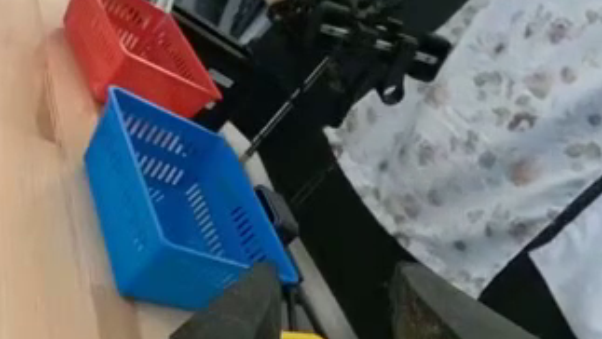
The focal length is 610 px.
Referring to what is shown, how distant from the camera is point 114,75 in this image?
1.632ft

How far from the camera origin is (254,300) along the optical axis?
8.6cm

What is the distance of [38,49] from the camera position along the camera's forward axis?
0.514m

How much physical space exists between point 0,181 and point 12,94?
0.104 m

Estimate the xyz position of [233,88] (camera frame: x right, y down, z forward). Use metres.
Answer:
(-0.102, -0.122, 0.915)

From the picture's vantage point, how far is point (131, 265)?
34.6cm

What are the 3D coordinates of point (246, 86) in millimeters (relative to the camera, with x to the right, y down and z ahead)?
(-83, -125, 923)

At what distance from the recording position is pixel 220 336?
7.3 centimetres

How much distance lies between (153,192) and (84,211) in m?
0.078

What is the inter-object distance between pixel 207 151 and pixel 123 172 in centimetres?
11.4

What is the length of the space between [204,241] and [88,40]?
227 mm

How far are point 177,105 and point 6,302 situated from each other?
28.8 cm

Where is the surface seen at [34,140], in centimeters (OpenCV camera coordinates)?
(-18.3, -2.0, 41.0)

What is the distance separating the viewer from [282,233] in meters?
0.461

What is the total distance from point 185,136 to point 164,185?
43 mm

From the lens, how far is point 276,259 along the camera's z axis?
1.299 ft

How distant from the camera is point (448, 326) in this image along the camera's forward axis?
0.077 m

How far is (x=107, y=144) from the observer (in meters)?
0.397
